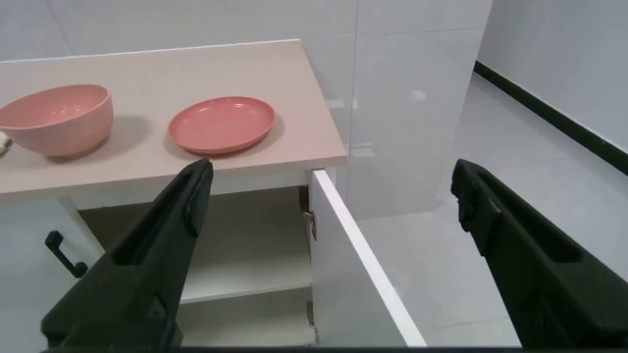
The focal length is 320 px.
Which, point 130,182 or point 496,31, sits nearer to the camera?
point 130,182

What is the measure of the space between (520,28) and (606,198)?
3.511 ft

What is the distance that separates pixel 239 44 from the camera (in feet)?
2.862

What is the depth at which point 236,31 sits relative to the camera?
88.3 cm

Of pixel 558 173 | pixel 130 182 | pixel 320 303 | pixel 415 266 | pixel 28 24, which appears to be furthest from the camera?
pixel 558 173

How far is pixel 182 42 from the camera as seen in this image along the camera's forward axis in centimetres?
88.5

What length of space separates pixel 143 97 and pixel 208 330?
2.119 ft

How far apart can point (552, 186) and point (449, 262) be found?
67.3 centimetres

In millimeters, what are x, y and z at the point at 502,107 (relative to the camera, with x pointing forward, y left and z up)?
(1856, -1112, 407)

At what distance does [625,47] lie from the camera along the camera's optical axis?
1.309 meters

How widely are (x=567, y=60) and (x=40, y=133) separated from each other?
2052mm

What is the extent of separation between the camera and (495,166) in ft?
4.937

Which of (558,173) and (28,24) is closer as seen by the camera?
(28,24)

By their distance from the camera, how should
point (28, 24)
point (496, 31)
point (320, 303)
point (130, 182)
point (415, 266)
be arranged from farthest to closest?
point (496, 31) → point (415, 266) → point (28, 24) → point (320, 303) → point (130, 182)

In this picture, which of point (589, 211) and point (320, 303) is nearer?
point (320, 303)

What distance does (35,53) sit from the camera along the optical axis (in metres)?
0.866

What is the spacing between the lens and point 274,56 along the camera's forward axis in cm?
78.5

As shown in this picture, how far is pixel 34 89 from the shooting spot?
2.282 ft

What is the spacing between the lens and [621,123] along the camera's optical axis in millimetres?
1379

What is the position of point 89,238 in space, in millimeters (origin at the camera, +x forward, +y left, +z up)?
(525, 363, -101)

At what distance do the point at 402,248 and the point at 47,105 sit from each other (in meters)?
1.085

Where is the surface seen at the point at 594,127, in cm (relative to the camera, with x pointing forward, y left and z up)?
(150.1, -133.3, 23.4)

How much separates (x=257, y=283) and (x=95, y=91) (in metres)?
0.477
